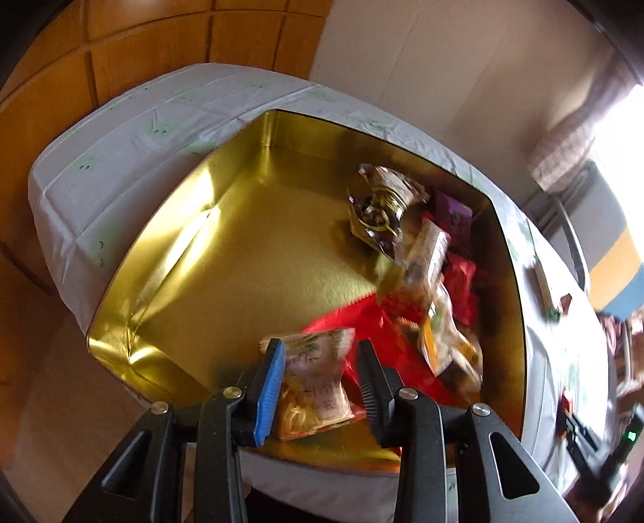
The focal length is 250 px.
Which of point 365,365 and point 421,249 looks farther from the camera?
point 421,249

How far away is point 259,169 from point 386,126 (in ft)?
0.849

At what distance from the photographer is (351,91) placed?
104.0cm

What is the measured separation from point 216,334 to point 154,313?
0.049 metres

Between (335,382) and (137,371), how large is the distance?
0.415ft

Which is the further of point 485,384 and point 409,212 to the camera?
point 409,212

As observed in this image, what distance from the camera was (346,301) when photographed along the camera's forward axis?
0.600ft

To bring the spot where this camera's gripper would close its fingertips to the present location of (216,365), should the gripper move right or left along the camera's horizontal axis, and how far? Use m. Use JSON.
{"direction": "left", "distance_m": 0.065}

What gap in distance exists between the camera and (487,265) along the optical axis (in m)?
0.215

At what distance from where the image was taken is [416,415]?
0.065 meters

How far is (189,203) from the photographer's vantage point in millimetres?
158

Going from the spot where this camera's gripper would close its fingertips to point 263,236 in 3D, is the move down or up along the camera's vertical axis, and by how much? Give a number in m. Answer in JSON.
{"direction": "up", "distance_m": 0.071}

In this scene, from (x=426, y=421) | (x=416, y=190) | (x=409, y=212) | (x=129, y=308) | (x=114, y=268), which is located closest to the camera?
(x=426, y=421)

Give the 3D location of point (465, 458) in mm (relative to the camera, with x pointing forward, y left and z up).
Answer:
(52, -46, -56)

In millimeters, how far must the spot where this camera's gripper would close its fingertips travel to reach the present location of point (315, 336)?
6

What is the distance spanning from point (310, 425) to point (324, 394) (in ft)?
0.061

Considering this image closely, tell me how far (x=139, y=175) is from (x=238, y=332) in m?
0.204

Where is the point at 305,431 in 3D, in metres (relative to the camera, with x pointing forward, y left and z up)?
(0.109, 0.007, -0.076)

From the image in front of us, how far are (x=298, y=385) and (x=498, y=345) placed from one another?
0.171m

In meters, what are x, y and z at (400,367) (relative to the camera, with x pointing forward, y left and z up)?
(0.148, -0.052, -0.056)

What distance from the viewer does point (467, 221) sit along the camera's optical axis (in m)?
0.226

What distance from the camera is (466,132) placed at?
0.923 meters

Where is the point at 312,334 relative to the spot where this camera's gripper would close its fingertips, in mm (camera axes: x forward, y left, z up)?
(6, 4, 5)

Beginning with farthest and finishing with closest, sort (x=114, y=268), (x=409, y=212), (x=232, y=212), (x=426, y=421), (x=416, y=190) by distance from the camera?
(x=409, y=212) > (x=416, y=190) > (x=232, y=212) > (x=114, y=268) > (x=426, y=421)

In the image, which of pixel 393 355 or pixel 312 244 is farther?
pixel 312 244

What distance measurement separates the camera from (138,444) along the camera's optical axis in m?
0.046

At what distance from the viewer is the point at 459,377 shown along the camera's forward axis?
0.487 ft
